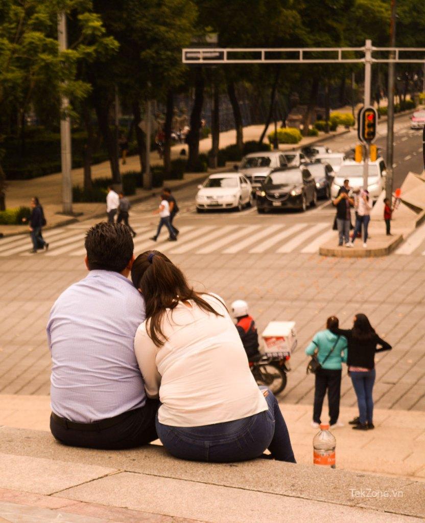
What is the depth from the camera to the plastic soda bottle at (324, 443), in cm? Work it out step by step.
Edge pixels: (324, 423), (323, 466)
Physical size parallel to the image plane ≈ 27.5 cm
Size in pixels = √((324 − 323)² + (466 − 423)²) = 43 px
Focal length ≈ 910 px
Depth = focal length × physical size ÷ size in pixels = 910 × 27.5 ÷ 43 = 582.0 cm
